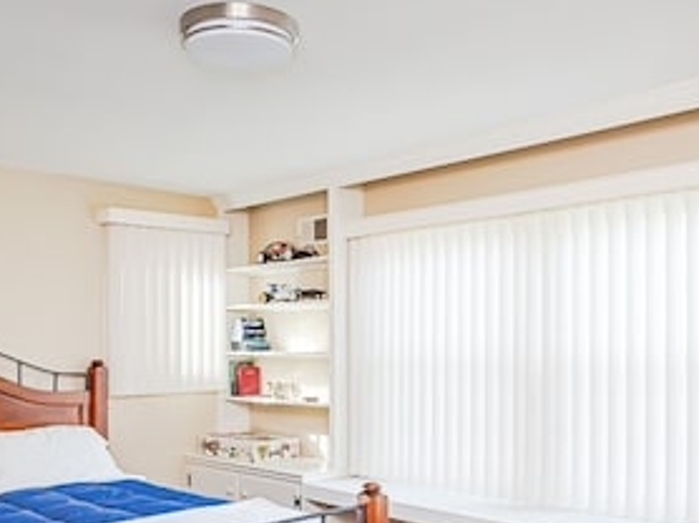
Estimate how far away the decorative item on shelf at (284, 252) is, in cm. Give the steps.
Edge pixels: (258, 256), (317, 250)
Real span ~ 37.8 cm
Span in the image = sqrt((317 - 258)**2 + (256 - 250)**2) = 59 px
Focal length ~ 810 px
Distance = focal length * real span / span in the image = 810 * 37.8 / 59 = 518.9 cm
